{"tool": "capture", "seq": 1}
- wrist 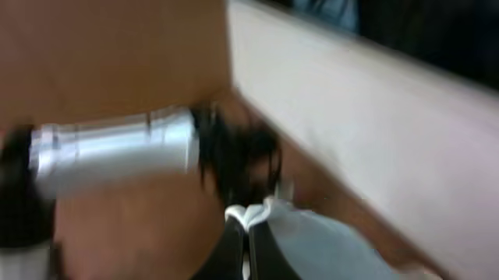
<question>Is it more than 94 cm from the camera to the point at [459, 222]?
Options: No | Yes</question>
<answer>No</answer>
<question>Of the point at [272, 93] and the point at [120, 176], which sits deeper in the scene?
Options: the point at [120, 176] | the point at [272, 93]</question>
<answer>the point at [272, 93]</answer>
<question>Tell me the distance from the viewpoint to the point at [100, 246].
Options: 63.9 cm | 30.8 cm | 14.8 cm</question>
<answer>63.9 cm</answer>
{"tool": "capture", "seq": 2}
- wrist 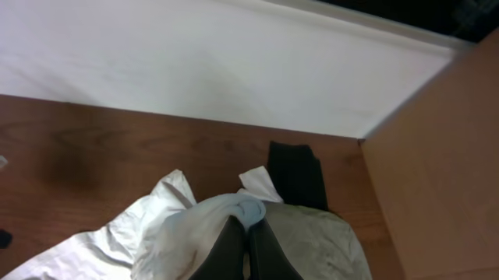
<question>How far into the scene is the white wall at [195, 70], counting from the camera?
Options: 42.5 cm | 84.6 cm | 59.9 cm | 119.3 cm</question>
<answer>59.9 cm</answer>
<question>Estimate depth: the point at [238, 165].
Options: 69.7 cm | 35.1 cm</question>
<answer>69.7 cm</answer>
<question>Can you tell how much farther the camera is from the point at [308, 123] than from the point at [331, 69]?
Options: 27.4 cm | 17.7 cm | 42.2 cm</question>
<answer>17.7 cm</answer>
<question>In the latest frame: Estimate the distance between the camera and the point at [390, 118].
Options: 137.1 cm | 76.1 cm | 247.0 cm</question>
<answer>76.1 cm</answer>
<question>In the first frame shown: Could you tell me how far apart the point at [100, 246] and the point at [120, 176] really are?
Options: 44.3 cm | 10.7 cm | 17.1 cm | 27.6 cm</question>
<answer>44.3 cm</answer>
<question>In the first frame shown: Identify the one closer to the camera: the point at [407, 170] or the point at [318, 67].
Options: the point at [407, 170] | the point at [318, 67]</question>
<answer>the point at [407, 170]</answer>
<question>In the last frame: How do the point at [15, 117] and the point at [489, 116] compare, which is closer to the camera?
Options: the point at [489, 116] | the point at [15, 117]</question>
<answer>the point at [489, 116]</answer>
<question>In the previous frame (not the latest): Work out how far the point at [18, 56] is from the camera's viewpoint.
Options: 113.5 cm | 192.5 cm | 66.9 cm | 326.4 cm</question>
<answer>66.9 cm</answer>
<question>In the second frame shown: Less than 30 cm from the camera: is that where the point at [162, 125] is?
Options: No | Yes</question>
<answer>No</answer>
